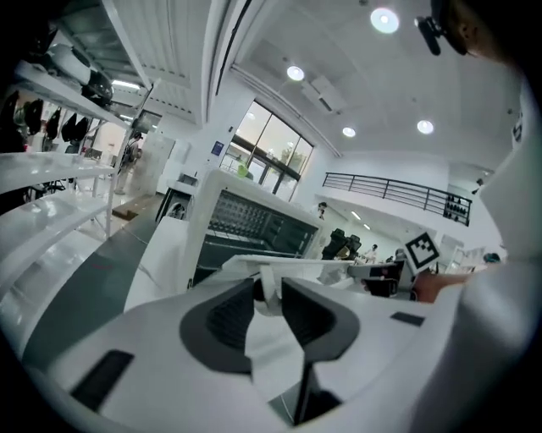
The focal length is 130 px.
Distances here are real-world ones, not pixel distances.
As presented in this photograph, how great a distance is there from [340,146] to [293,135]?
2.593 meters

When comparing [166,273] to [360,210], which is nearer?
[166,273]

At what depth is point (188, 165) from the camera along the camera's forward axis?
3.527 metres

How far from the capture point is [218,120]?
11.427 ft

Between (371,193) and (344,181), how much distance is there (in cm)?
141.4

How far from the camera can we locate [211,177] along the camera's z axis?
0.181m

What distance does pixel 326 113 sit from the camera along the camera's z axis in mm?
4118

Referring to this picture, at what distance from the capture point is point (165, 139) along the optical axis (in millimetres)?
2726

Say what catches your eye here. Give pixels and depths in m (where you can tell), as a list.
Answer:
- door handle (270, 282)
- oven (254, 221): 0.549 m

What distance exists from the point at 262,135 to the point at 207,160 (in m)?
2.392

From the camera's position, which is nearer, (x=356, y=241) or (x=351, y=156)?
(x=356, y=241)

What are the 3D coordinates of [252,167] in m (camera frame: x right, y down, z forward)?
(-0.653, -1.910, 4.854)

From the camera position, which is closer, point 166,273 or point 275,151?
point 166,273

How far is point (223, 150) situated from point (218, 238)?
14.440 ft

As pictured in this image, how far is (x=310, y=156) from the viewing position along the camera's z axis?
226.35 inches

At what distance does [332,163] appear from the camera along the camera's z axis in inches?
236.99

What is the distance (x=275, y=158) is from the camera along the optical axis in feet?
16.849

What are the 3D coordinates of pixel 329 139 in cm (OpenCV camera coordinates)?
(289.4, -364.3, 524.2)
